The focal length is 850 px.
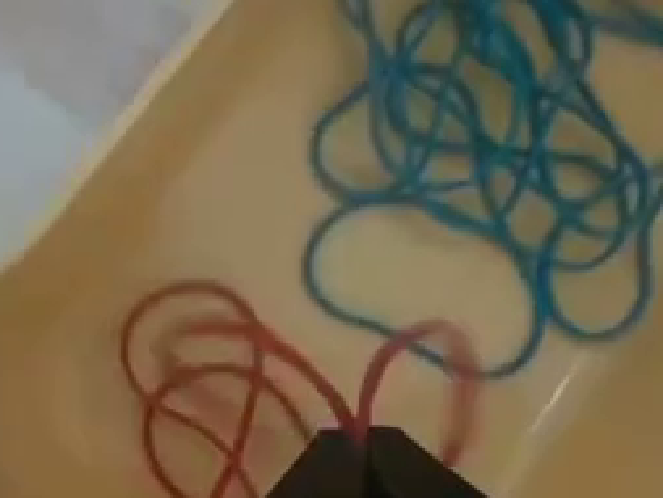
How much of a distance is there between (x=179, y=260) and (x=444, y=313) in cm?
6.8

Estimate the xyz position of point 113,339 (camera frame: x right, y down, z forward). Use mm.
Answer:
(-52, 22, 197)

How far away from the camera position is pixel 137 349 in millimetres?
198

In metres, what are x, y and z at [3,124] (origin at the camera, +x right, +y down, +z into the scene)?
(-0.077, -0.029, 0.198)

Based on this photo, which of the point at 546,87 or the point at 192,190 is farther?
the point at 546,87

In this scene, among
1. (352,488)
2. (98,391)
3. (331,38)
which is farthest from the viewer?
(331,38)

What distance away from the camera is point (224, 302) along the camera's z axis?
20.4cm

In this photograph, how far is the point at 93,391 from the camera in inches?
7.67

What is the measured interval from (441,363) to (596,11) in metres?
0.10

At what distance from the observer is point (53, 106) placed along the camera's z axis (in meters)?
0.20

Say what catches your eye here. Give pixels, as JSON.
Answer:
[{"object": "thin red rubber band", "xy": [210, 399]}]

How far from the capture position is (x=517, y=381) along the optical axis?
21.9 centimetres

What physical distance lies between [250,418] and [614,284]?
10.2cm

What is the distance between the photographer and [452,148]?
0.724ft

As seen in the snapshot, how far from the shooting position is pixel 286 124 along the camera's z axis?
0.693 feet

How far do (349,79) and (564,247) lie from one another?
0.231 ft

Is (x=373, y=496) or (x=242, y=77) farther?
(x=242, y=77)

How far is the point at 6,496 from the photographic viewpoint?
6.62 inches
